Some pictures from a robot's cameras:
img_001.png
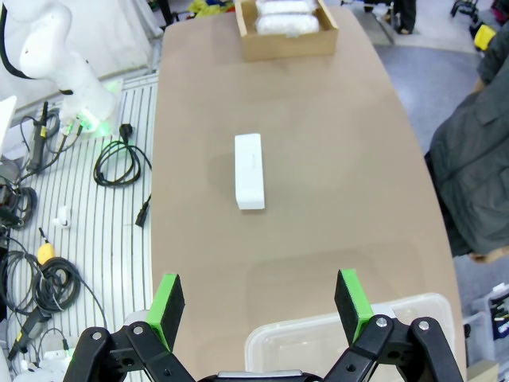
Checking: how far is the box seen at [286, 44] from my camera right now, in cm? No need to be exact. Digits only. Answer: 65
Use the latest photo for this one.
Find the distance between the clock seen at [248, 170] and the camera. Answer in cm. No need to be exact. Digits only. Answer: 50
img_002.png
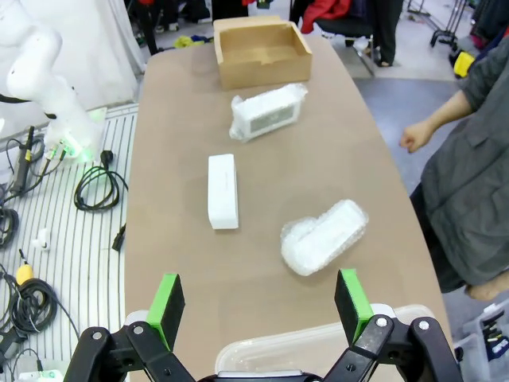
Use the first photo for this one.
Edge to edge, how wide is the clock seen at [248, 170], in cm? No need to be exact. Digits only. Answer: 5
